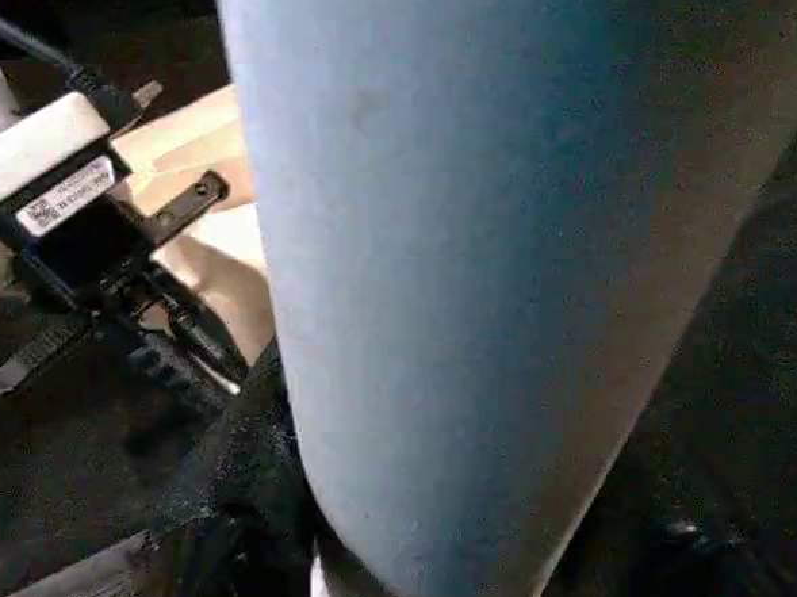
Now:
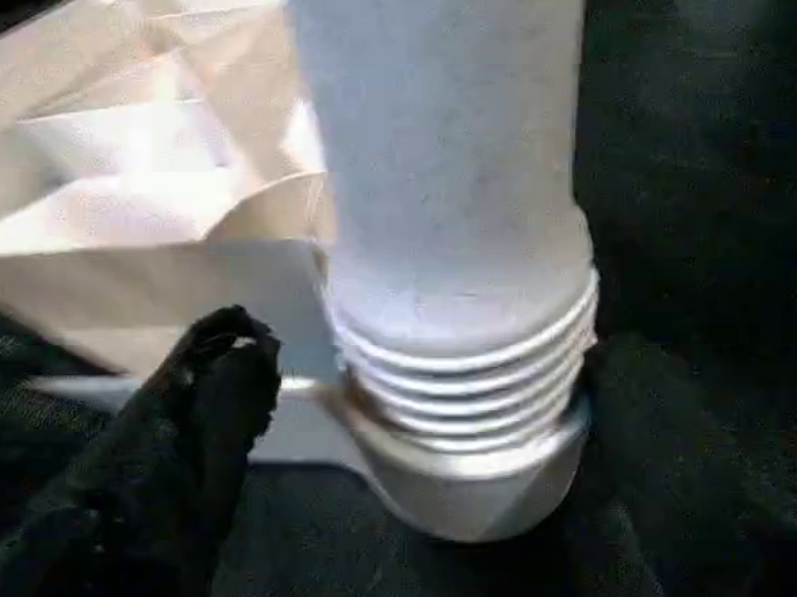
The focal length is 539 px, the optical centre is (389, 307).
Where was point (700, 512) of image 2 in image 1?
on the gripper
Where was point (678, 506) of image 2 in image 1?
on the gripper
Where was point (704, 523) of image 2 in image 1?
on the gripper
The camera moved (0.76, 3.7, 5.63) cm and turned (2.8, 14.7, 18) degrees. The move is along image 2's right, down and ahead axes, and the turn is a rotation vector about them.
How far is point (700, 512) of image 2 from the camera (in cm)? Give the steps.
Match in image 1: it moves with the camera, so can't triangulate
Depth ≈ 6.5 cm
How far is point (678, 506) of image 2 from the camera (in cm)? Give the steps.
Match in image 1: it moves with the camera, so can't triangulate
Depth ≈ 6.7 cm
